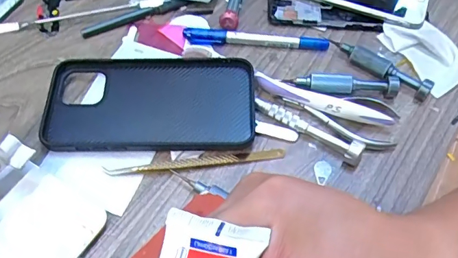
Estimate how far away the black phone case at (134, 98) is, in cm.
35.7
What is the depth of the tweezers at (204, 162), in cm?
33.6
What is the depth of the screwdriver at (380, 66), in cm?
38.9
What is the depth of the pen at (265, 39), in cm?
40.8
